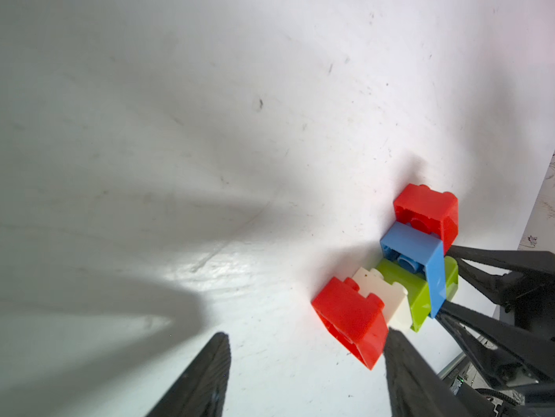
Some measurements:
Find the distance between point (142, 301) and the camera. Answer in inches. 3.5 inches.
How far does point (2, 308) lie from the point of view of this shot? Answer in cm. 7.1 centimeters.
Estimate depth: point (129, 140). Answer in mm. 73 millimeters.
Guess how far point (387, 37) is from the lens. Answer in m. 0.111 meters.
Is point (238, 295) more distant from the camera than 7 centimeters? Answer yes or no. Yes.
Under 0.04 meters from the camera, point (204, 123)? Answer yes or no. No.
